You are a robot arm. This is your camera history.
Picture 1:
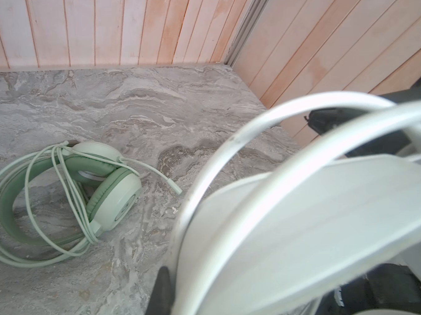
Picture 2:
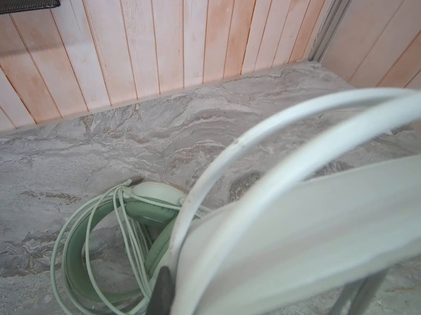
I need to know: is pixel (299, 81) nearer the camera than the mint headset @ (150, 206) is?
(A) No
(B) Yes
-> (A) No
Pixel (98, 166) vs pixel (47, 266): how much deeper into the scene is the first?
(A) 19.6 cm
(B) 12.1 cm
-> (B) 12.1 cm
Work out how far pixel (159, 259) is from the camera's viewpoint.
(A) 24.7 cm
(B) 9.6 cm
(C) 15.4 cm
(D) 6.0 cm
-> (A) 24.7 cm
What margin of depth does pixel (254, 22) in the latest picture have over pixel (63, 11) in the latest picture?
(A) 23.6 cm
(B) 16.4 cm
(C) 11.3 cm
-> (A) 23.6 cm
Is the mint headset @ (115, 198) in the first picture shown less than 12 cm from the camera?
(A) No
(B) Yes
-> (A) No
